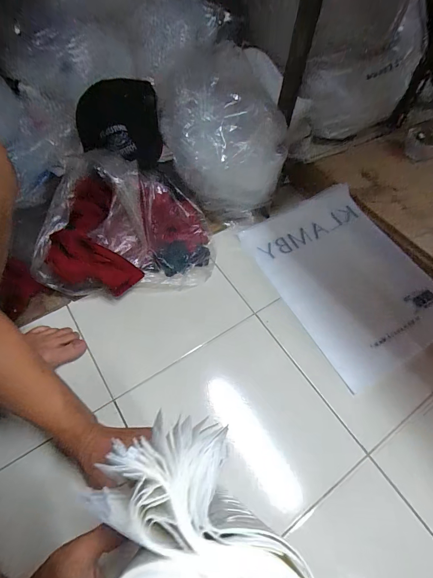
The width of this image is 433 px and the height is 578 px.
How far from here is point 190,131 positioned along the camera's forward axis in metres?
0.59

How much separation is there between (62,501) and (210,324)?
37.1cm

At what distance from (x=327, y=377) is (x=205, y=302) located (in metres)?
0.28

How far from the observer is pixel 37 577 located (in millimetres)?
276

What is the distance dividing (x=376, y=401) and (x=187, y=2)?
0.85 meters

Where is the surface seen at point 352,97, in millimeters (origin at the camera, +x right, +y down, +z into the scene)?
(402, -565, 920)

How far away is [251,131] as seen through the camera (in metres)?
0.57

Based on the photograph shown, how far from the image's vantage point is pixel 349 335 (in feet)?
2.04

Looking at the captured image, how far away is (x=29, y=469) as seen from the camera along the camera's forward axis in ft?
1.54

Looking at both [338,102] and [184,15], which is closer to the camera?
[184,15]

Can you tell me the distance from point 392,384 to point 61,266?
0.65 meters

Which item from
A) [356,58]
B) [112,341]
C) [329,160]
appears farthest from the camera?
[329,160]

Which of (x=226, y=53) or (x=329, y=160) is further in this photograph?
(x=329, y=160)

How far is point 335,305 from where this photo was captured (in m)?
0.65

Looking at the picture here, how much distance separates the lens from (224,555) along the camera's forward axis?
0.650 feet

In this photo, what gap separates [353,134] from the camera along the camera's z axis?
963mm

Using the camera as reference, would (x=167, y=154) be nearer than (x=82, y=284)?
No

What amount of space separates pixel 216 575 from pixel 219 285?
492 mm

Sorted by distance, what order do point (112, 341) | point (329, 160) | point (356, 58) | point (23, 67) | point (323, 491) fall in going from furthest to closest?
point (329, 160) > point (356, 58) > point (23, 67) > point (112, 341) > point (323, 491)

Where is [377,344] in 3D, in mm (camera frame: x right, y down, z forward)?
(316, 108, 610)

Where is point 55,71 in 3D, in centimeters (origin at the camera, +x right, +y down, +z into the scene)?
(-37.2, -50.1, 71.9)

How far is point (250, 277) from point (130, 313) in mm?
267

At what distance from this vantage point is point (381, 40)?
0.76 m
